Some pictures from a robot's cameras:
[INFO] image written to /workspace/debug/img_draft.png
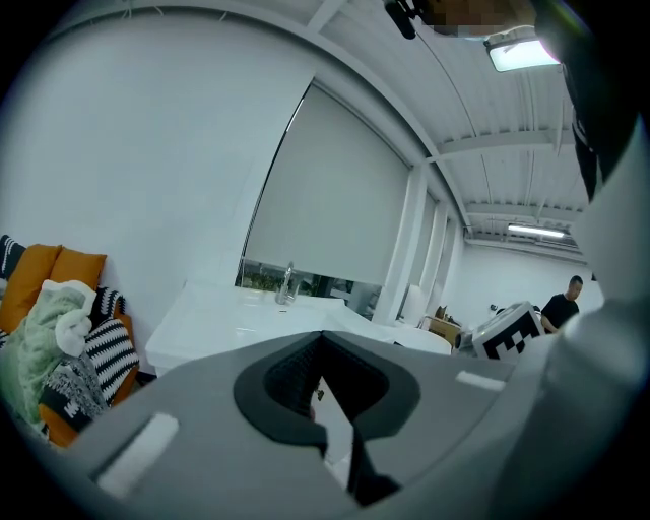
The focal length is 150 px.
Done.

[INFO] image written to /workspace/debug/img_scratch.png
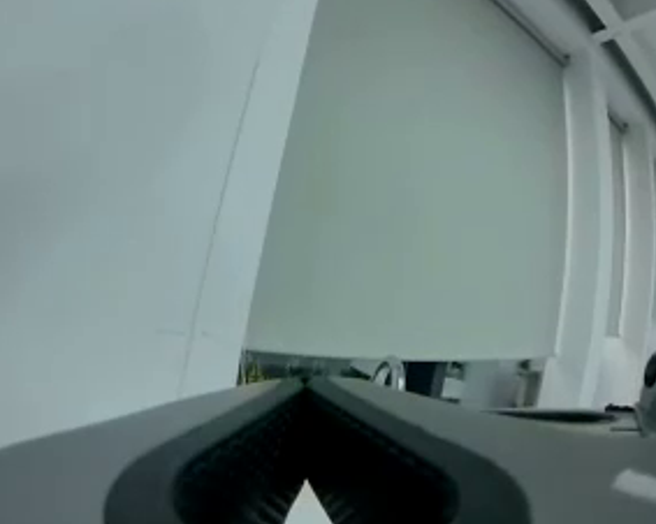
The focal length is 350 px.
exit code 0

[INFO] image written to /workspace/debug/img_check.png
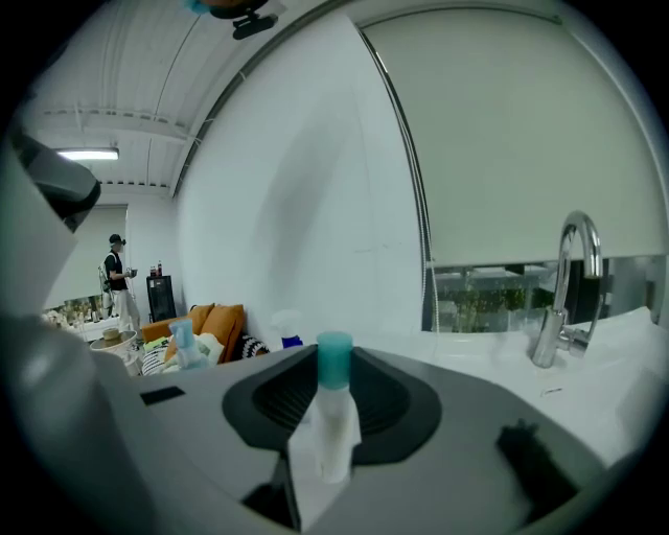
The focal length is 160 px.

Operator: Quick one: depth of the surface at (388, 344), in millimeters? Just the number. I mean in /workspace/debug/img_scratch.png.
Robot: 1000
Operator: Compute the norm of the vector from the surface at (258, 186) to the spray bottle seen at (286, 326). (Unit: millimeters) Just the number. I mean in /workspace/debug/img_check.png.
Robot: 621
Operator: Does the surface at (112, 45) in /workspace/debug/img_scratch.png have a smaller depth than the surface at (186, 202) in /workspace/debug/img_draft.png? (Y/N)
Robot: Y
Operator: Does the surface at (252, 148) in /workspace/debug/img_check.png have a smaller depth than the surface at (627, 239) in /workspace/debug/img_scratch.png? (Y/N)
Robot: Y
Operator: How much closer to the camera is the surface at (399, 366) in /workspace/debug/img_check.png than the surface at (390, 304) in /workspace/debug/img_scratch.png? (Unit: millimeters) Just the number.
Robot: 922
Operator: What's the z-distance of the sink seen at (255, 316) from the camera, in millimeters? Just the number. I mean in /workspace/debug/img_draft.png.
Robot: 654
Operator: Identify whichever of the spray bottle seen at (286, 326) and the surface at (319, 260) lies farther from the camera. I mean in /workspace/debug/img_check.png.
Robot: surface at (319, 260)
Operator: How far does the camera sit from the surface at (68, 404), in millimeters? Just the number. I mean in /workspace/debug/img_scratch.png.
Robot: 475
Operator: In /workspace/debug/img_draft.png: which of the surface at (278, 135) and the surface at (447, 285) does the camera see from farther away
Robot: surface at (447, 285)
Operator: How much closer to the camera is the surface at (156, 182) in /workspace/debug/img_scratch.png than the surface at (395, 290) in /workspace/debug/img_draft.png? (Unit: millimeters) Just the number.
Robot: 1149
